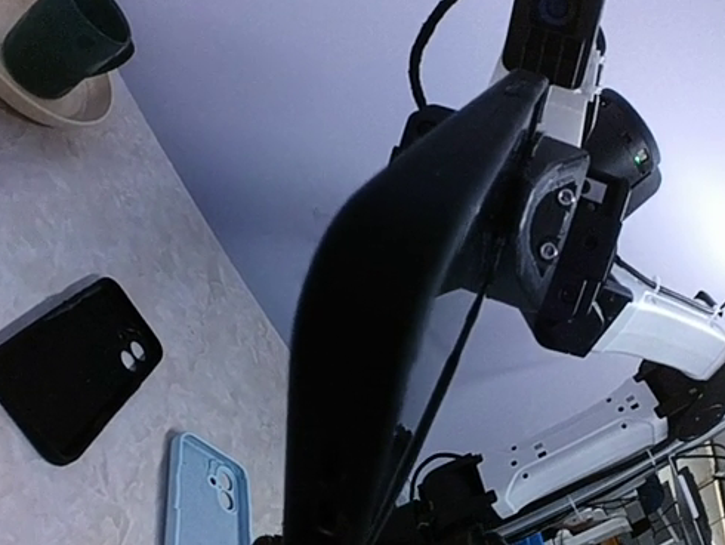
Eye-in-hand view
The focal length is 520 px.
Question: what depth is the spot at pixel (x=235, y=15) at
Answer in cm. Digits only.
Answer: 61

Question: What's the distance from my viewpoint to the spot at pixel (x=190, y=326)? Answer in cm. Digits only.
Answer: 45

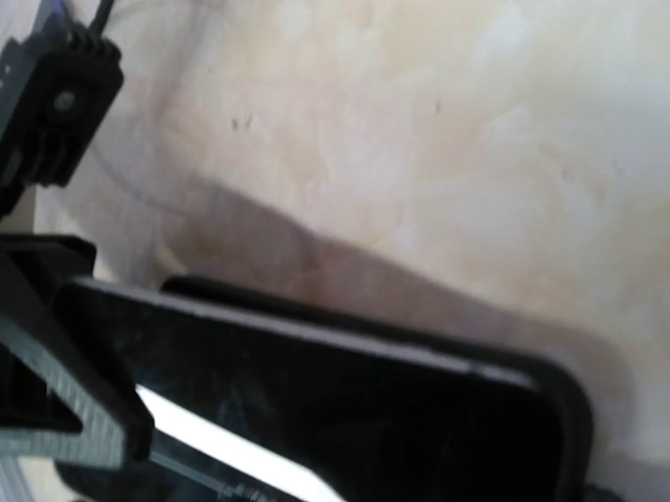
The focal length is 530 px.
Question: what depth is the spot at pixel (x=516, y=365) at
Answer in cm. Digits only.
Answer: 10

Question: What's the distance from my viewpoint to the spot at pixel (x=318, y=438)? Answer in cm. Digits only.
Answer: 11

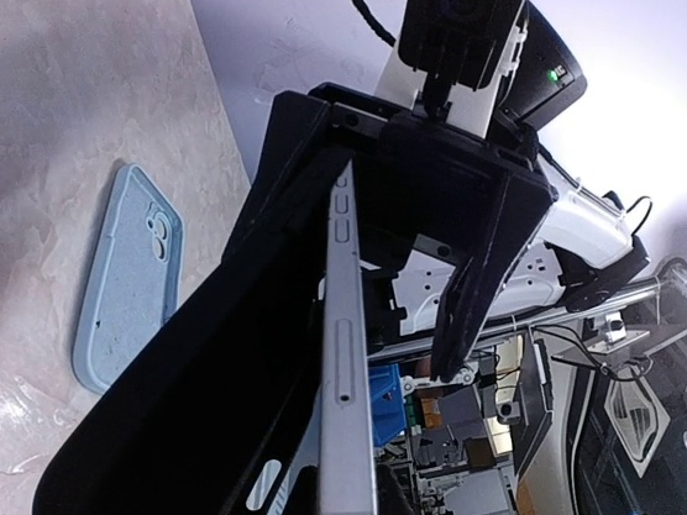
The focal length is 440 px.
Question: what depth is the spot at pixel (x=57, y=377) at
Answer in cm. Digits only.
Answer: 17

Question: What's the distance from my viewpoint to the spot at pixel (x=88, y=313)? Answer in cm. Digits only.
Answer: 20

